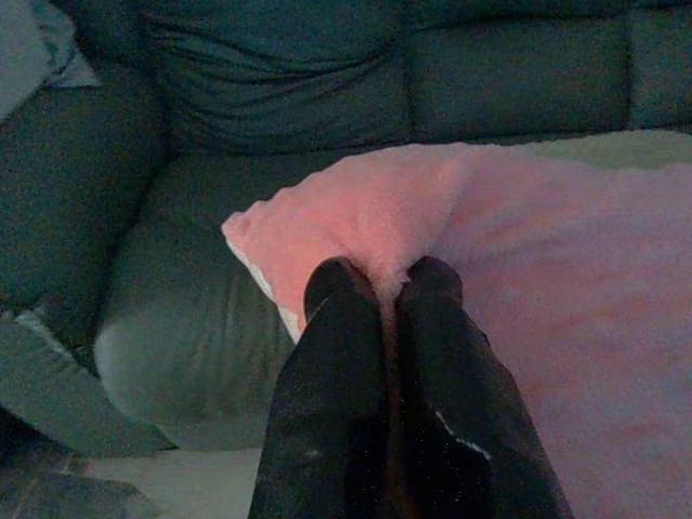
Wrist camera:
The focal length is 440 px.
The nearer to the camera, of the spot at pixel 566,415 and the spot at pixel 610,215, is the spot at pixel 566,415.
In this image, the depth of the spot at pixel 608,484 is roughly 76 millimetres.
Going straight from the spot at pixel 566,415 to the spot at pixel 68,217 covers 576 millimetres.
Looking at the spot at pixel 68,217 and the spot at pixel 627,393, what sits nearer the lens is the spot at pixel 627,393.
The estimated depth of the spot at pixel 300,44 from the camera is 837 millimetres.
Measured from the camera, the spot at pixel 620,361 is 96 millimetres away.
